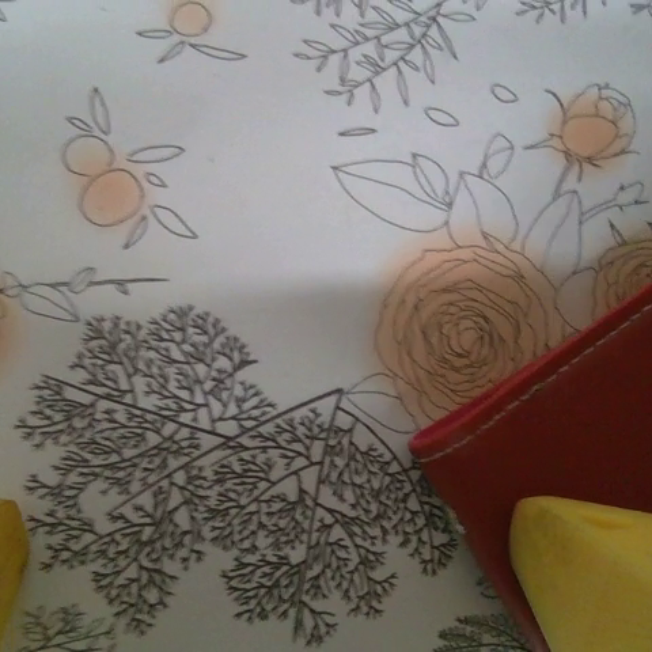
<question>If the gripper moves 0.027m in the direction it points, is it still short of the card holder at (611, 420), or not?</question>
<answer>nope</answer>
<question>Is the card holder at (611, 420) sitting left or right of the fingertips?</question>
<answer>Relative to my fingers, the card holder at (611, 420) is on my right.</answer>
